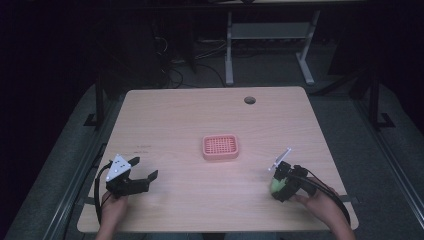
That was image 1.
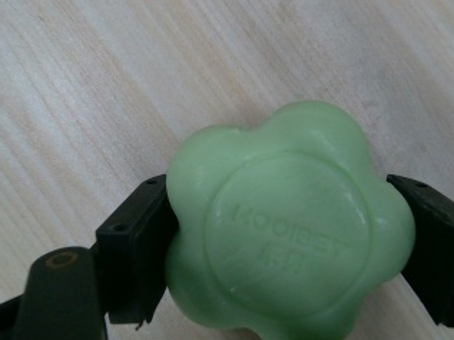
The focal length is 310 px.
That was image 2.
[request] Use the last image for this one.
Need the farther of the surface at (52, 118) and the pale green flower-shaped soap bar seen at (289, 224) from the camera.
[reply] surface at (52, 118)
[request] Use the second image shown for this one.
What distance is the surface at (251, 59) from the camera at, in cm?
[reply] 10.2
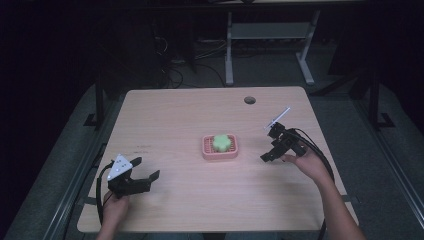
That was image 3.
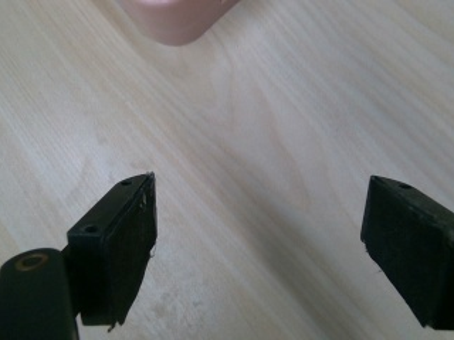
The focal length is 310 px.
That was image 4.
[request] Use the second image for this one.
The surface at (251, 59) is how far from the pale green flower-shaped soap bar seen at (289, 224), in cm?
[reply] 6.4
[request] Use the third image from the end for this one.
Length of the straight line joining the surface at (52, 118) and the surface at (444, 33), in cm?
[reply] 13.4
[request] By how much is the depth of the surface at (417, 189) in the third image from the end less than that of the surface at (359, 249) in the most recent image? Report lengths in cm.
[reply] 7.0
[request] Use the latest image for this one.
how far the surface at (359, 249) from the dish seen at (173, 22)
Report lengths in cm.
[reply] 14.1
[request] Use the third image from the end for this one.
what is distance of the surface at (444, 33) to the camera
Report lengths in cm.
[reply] 9.9
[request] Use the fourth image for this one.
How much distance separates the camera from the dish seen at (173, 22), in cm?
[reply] 14.7
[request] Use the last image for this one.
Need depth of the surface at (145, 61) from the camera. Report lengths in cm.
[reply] 16.9
